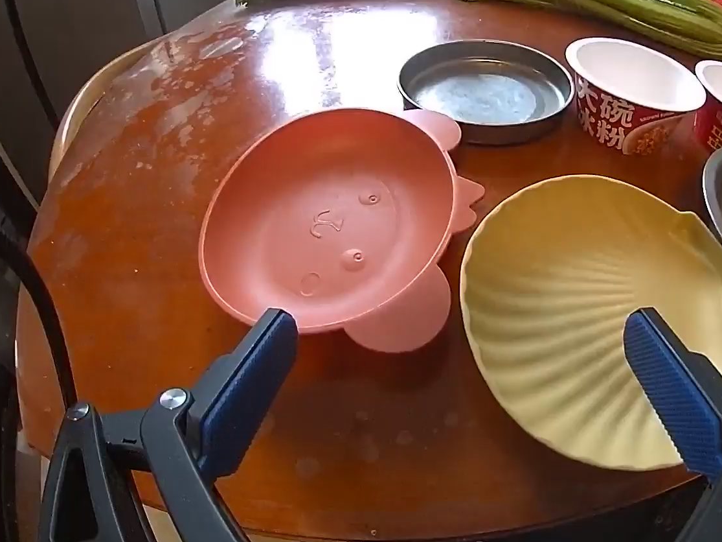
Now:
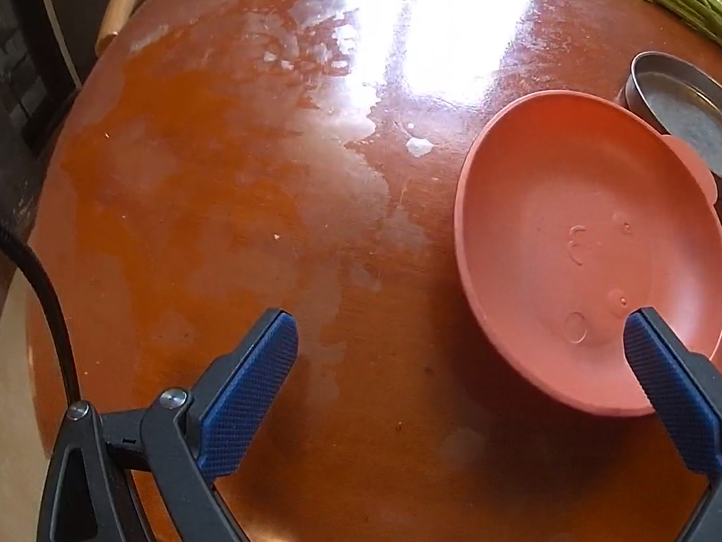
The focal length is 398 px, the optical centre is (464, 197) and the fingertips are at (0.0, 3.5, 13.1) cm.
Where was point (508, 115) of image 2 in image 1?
[250, 154]
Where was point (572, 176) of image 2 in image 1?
[320, 176]
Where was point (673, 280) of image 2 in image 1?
[404, 227]
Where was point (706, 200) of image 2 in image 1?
[440, 148]
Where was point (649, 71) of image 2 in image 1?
[437, 65]
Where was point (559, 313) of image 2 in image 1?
[297, 279]
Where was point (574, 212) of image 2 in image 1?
[319, 202]
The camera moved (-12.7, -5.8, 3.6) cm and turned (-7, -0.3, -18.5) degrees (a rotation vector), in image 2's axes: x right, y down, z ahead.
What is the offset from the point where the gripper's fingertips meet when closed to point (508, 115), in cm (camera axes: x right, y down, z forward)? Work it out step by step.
Same point in image 1: (250, 154)
Lens distortion: too large to triangulate
Estimated depth ~ 17.7 cm
Right of the camera = (x - centre x) * depth / focal length = (508 - 464) * 17.7 / 398 = 2.0 cm
Down from the camera = (y - centre y) * depth / focal length = (115 - 197) * 17.7 / 398 = -3.6 cm
From the fingertips = (right, down, depth) - fingertips = (2.0, -3.6, 17.7) - (0.0, 3.5, 13.1) = (2.0, -7.1, 4.6) cm
Between the fingers? no
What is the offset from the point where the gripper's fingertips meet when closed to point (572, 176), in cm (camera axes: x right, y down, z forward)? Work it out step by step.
Same point in image 1: (320, 176)
Lens distortion: small
Without the rotation = (320, 176) rotated by (7, 0.3, 18.5) degrees = (342, 82)
Disparity in x = 342 - 572 = -230 px
Pixels from centre = 342 - 464 = -122 px
Depth = (focal length * move right - pixels from centre * move ahead) / disparity = (398 * (-12.7) - (-122) * 3.6) / (-230) = (-5054.6 - (-439.2)) / (-230) = -4615.4 / (-230) = 20.1 cm
Right of the camera ~ 5.6 cm
Down from the camera ~ -1.1 cm
From the fingertips = (right, down, depth) - fingertips = (5.6, -1.1, 20.1) - (0.0, 3.5, 13.1) = (5.6, -4.6, 7.0) cm
Between the fingers? no
